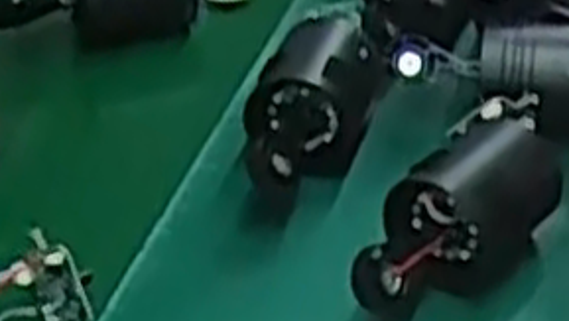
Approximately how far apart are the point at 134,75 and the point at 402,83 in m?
0.200

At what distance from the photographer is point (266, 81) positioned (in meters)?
0.712

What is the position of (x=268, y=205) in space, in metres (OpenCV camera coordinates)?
(-0.007, 0.022, 0.689)

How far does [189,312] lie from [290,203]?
0.093 m

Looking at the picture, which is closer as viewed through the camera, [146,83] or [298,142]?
[298,142]

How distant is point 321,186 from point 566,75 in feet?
0.448

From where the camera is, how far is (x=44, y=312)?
0.635 meters

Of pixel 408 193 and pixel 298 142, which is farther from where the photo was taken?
pixel 298 142

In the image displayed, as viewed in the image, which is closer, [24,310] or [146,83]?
[24,310]

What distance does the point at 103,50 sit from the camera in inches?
35.42

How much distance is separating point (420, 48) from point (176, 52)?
163mm

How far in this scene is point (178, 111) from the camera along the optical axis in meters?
0.894

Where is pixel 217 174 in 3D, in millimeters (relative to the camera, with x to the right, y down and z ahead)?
(-34, 7, 745)

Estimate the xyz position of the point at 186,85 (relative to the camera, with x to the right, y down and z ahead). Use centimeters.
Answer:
(-6.0, -4.5, 88.3)

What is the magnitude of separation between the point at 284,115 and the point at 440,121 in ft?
0.321

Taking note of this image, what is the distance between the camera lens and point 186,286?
0.655 m

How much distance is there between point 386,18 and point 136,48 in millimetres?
169

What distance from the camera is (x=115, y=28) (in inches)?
34.84

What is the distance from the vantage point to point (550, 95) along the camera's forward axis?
73.6 cm

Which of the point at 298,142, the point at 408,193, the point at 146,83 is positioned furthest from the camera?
the point at 146,83

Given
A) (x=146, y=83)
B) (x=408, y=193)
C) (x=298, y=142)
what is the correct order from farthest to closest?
(x=146, y=83), (x=298, y=142), (x=408, y=193)

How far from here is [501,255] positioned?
657mm

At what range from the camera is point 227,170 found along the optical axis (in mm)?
747
